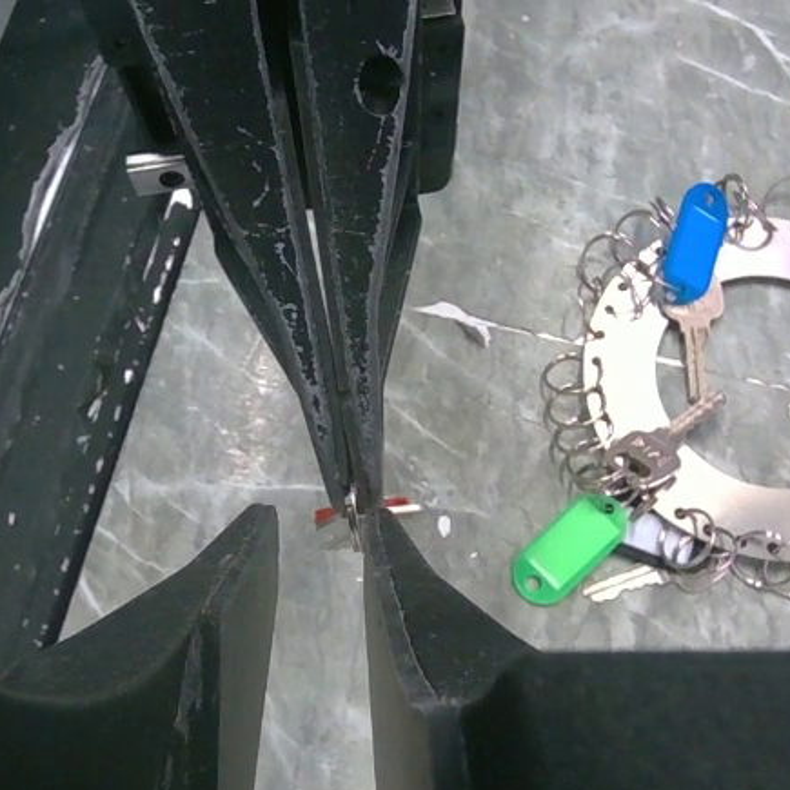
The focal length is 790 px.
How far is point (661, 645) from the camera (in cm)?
28.6
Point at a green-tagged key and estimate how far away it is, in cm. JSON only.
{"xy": [578, 540], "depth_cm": 29.0}
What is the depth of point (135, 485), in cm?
31.7
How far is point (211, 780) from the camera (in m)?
0.085
